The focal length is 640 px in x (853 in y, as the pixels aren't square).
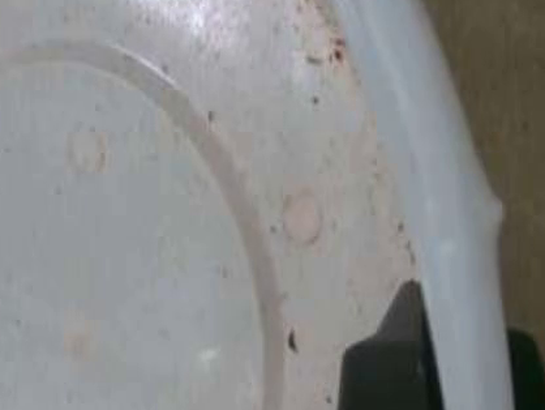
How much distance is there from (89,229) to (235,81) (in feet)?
0.165

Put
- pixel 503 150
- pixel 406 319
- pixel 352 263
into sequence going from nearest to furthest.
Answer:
1. pixel 406 319
2. pixel 352 263
3. pixel 503 150

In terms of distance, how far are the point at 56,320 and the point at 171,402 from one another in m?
0.037

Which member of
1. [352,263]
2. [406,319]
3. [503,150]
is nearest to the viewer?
[406,319]

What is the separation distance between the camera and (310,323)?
15.9 cm

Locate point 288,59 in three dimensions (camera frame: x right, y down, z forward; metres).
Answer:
(0.005, -0.026, 0.159)

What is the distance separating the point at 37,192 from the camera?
0.602 ft

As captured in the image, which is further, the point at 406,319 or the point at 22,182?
the point at 22,182

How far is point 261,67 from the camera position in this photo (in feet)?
0.531

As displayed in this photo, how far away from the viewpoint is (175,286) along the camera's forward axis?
17.1 centimetres

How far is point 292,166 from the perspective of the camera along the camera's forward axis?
0.160m

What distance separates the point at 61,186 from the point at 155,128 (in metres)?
0.030

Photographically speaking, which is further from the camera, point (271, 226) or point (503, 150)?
point (503, 150)

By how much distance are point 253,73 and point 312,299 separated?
44 mm

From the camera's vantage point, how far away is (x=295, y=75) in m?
0.159

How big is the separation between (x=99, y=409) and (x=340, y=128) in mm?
88

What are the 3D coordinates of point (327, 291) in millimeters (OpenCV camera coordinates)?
(14, 16, 157)

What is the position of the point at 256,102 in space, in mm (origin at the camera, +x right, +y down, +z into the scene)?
(-3, -19, 163)

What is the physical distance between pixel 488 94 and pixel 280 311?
59.9 cm

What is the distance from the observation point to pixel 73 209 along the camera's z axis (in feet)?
0.591

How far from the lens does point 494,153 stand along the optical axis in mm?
696

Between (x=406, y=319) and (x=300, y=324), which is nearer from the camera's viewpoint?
(x=406, y=319)

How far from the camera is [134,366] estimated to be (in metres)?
0.175
